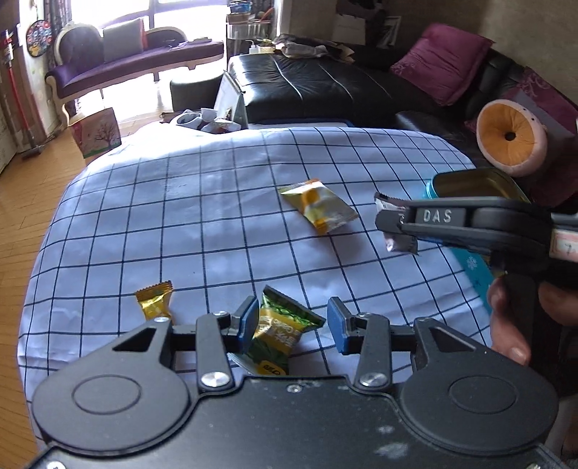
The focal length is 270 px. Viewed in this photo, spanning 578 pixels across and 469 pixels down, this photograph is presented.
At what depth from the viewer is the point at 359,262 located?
250 millimetres

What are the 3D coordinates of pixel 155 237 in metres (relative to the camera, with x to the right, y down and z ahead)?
(-0.139, 0.001, 0.237)

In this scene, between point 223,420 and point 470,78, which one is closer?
point 223,420

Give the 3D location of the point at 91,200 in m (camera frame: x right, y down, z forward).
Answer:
(-0.245, -0.043, 0.251)

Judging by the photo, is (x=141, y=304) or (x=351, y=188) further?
(x=351, y=188)

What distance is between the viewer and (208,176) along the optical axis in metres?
0.29

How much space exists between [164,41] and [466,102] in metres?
2.44

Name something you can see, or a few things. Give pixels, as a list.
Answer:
- green packet (280,328)

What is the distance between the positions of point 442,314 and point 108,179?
40.5 cm

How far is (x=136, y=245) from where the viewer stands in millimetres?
229

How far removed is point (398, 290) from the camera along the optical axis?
0.770 feet

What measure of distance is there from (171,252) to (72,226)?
5.49 inches

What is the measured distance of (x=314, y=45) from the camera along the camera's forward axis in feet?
4.77

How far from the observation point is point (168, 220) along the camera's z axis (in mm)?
251

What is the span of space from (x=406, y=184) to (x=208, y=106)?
146.9 centimetres

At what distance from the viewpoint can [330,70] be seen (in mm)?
1304

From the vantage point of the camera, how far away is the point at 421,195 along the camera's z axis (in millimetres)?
320

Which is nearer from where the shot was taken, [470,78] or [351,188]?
[351,188]
